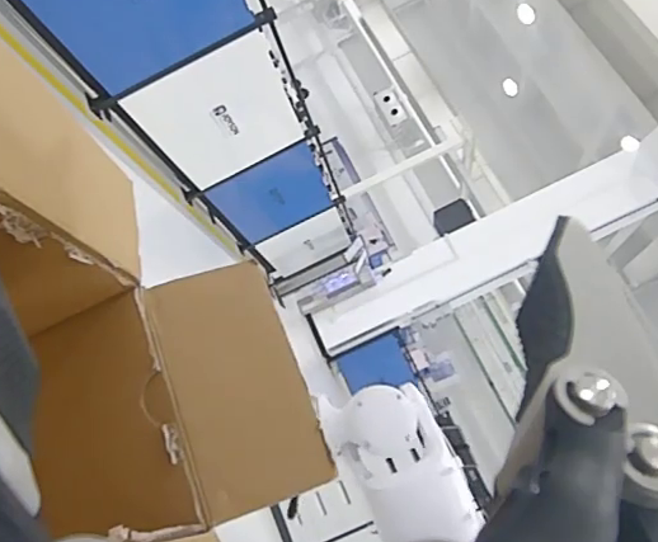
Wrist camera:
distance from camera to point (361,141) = 681.2 centimeters
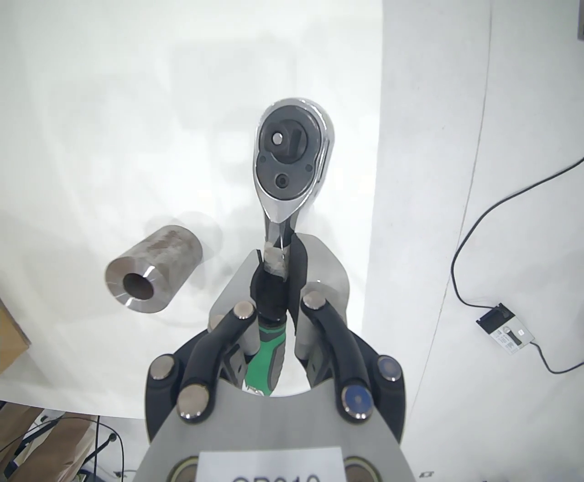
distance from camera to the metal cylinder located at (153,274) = 11.4 centimeters
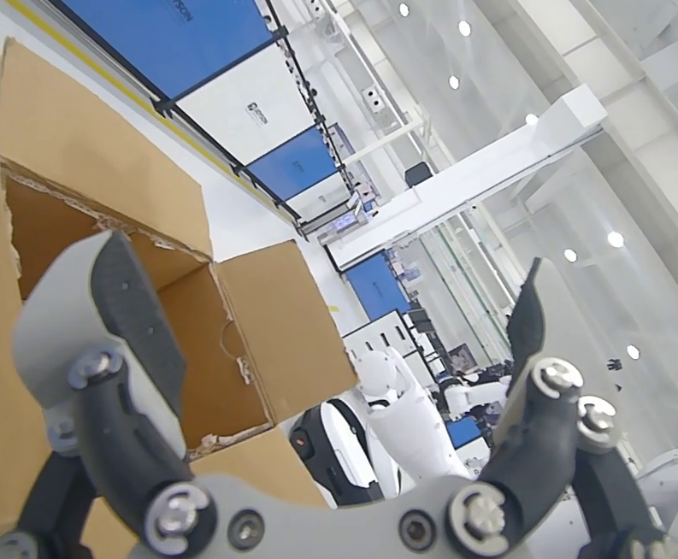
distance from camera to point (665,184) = 415.5 centimeters
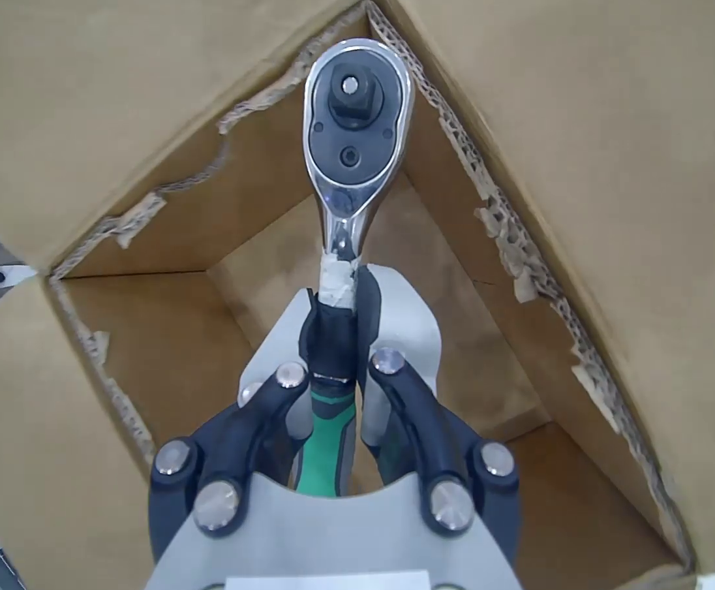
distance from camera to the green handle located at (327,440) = 12.2 centimeters
